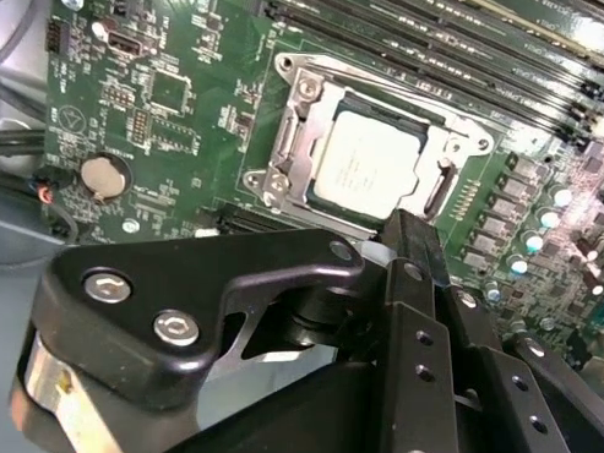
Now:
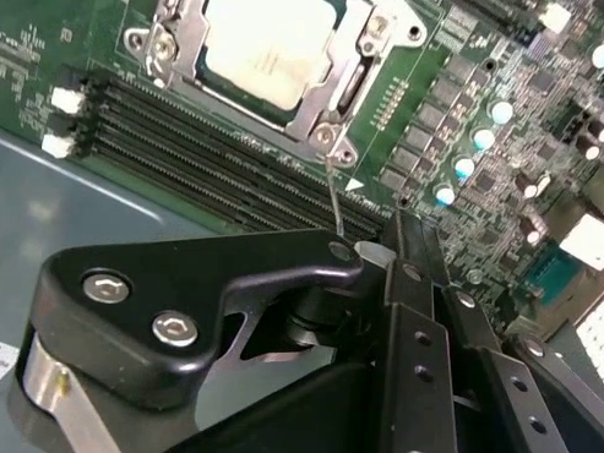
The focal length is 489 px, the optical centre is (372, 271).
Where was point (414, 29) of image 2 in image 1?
[482, 141]
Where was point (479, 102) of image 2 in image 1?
[541, 188]
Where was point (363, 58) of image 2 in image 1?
[442, 169]
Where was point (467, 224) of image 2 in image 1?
[537, 283]
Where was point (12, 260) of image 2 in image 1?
hidden
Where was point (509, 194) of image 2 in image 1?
[571, 255]
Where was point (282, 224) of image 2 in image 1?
hidden
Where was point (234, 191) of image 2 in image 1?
hidden
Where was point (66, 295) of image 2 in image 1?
on the gripper
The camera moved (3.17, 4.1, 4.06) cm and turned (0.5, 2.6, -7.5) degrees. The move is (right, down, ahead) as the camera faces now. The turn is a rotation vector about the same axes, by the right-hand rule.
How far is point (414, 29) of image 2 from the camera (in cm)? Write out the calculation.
In image 1: (482, 141)
Lens distortion: small
With the camera's turn undone = (482, 141) rotated by (-0.5, -2.6, 7.5) degrees = (474, 161)
Parallax in y = 161 - 29 = 132 px
Pixels from centre = 161 - 271 = -110 px
Depth = (focal length * move down - pixels from centre * move ahead) / parallax = (489 * 4.1 - (-110) * 4.06) / 132 = (2004.9 - (-446.6)) / 132 = 2451.5 / 132 = 18.6 cm
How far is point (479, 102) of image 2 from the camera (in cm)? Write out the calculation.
In image 1: (541, 188)
Lens distortion: small
With the camera's turn undone = (541, 188) rotated by (-0.5, -2.6, 7.5) degrees = (525, 215)
Parallax in y = 215 - 102 = 113 px
Pixels from centre = 215 - 271 = -56 px
Depth = (focal length * move down - pixels from centre * move ahead) / parallax = (489 * 4.1 - (-56) * 4.06) / 113 = (2004.9 - (-227.36)) / 113 = 2232.26 / 113 = 19.8 cm
